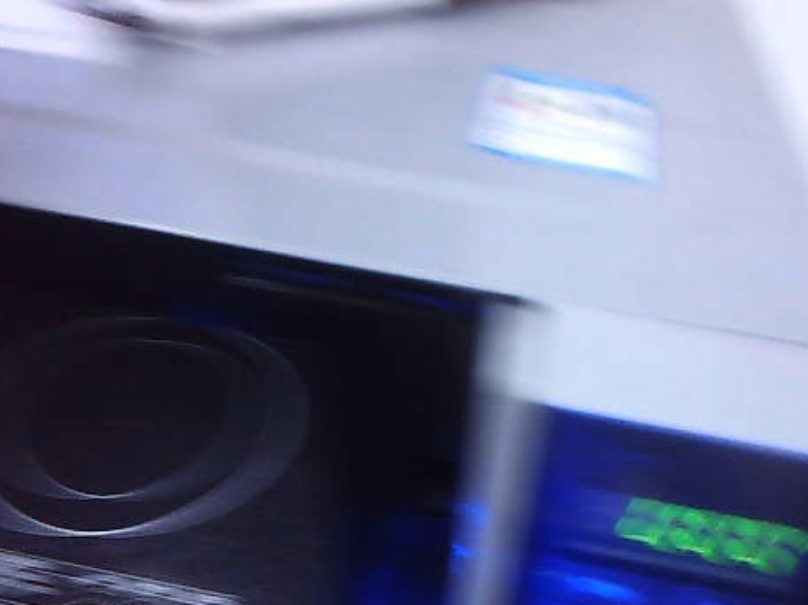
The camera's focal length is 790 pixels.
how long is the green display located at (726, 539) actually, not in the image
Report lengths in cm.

3.6cm

